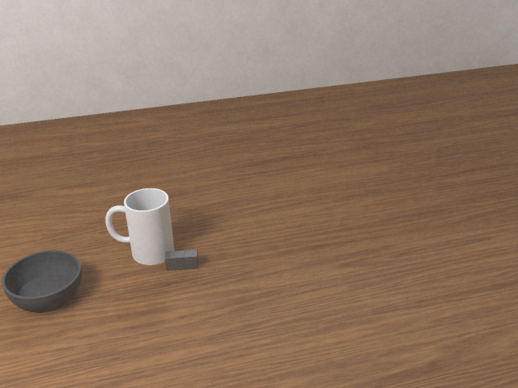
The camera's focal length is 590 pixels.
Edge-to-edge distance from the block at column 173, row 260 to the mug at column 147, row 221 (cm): 0.7
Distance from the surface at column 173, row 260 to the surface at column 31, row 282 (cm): 21.9
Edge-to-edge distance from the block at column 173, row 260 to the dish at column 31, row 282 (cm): 12.6
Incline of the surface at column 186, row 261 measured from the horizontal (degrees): 89
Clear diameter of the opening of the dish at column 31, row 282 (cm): 10.4
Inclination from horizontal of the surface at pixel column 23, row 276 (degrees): 66
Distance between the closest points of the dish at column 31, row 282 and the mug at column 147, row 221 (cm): 7.2
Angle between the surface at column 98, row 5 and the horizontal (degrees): 90
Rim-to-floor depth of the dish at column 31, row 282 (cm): 3.5
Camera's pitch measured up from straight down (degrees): 58
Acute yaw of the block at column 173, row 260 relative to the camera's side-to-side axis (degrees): 5
